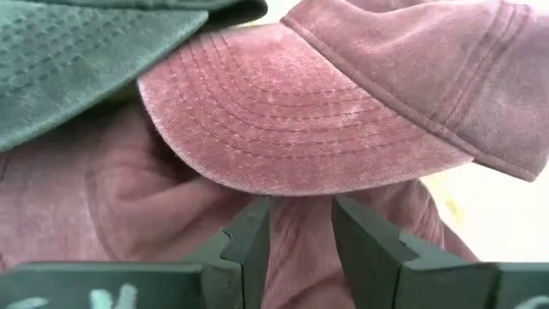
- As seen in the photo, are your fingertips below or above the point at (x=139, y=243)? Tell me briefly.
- The fingertips appear above the point at (x=139, y=243) in the photo.
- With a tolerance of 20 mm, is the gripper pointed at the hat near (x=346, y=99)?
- No.
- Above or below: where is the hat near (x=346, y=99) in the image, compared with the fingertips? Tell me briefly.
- In the image, the hat near (x=346, y=99) is above the fingertips.
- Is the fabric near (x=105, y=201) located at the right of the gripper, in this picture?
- No.
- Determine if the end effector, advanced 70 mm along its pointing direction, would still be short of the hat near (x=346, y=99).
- No.
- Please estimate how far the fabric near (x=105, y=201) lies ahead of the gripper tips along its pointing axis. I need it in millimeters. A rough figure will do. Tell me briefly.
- About 19 mm, forward only.
